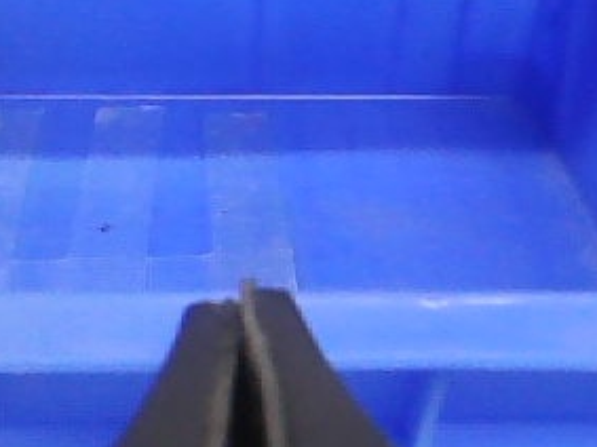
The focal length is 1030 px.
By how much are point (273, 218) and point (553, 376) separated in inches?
9.73

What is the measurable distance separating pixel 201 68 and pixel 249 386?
0.36 meters

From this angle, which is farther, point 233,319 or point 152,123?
point 152,123

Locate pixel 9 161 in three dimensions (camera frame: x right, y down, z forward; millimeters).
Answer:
(-117, -25, 414)

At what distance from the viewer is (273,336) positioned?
103 millimetres

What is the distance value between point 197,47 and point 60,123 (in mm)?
67

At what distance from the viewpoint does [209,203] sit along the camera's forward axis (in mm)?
398

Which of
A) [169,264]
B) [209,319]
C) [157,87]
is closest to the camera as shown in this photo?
[209,319]

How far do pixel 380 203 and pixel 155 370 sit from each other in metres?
0.27

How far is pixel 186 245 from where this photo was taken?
0.38 m

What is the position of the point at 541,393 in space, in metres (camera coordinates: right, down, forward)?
(0.034, 0.024, 0.153)

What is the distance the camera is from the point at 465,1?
1.417 ft

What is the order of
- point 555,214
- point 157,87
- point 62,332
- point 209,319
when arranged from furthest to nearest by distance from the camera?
1. point 157,87
2. point 555,214
3. point 62,332
4. point 209,319

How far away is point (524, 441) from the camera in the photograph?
0.528ft

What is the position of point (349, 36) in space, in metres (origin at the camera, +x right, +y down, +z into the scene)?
(0.022, -0.080, 0.440)

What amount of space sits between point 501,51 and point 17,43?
209 millimetres

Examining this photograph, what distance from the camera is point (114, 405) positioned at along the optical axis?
0.495ft

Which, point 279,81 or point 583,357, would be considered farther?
point 279,81

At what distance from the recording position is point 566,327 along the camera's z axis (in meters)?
0.15

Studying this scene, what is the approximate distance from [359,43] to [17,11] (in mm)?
146

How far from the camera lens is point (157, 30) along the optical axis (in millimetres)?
432

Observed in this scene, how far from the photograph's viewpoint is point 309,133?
440 millimetres

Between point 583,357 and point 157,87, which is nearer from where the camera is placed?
point 583,357
